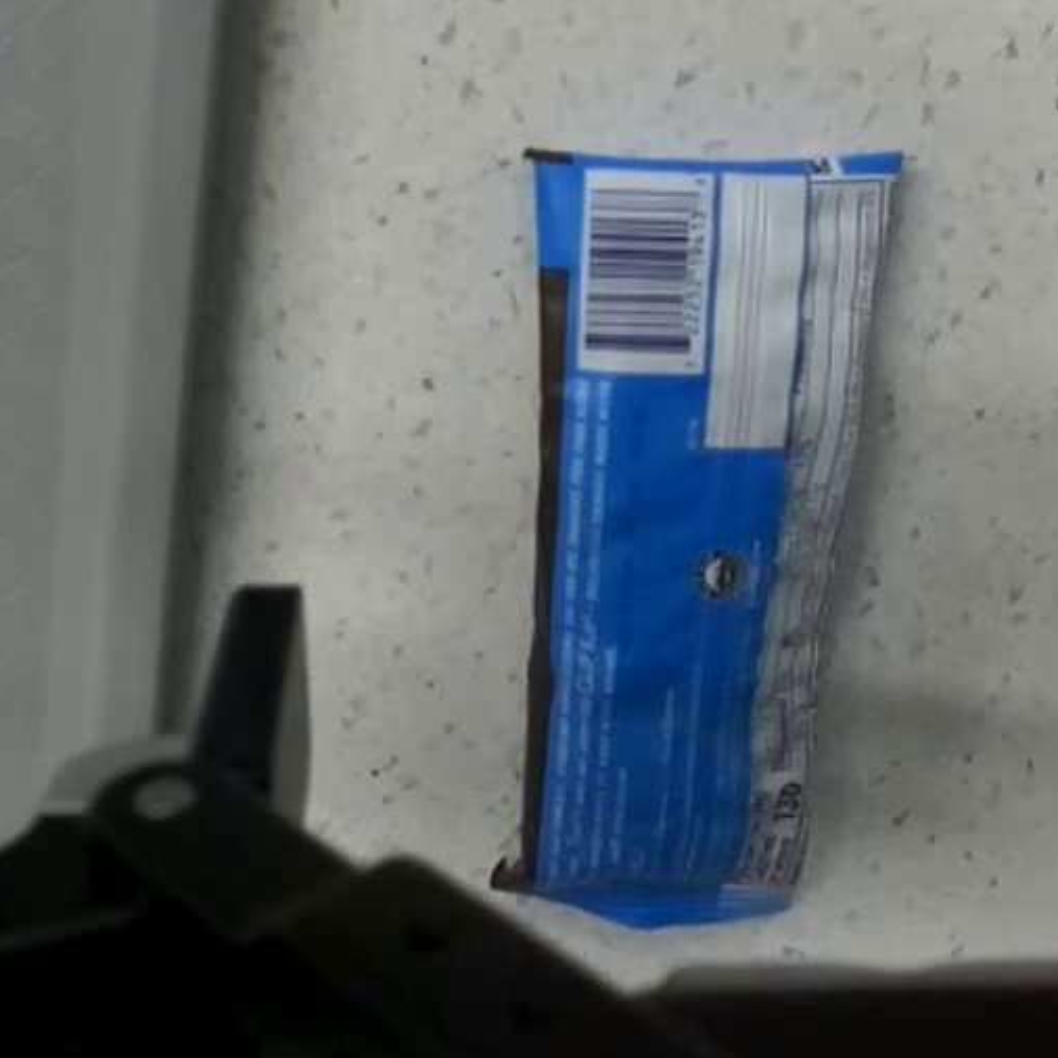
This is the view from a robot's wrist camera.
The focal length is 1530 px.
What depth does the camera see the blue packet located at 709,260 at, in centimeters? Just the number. 22.4
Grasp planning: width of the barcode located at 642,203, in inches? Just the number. 0.7
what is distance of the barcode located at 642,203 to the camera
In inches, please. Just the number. 8.8
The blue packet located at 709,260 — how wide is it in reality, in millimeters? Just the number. 48
